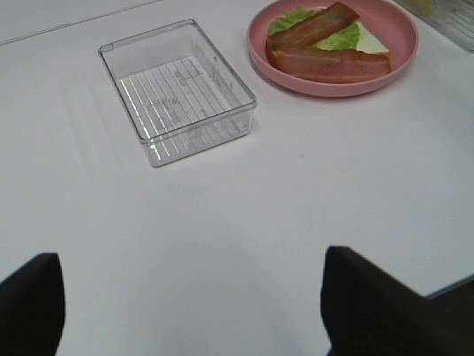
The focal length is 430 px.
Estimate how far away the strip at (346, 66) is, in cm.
49.4
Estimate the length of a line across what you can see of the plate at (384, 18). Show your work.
True size ~ 20.3 cm
Edge pixels: (248, 43), (417, 43)
Size in the image = 417 - 248 = 169 px
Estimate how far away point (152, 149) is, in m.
0.462
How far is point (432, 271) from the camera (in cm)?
37.2
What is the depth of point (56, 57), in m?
0.631
